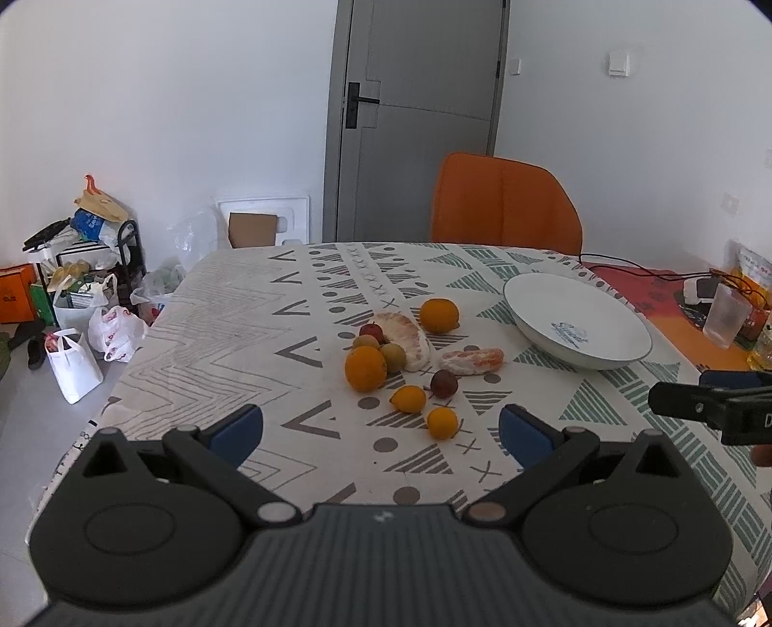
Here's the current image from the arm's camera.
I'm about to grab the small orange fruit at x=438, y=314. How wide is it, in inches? I'd say 1.7 inches.
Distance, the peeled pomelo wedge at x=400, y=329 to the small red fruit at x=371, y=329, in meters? My estimate is 0.032 meters.
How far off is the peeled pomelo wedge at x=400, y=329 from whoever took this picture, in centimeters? It's 36.7 centimeters away.
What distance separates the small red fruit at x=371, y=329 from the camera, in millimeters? Depth: 355 millimeters.
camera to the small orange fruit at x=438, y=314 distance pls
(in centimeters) I'd say 38.0 centimeters.
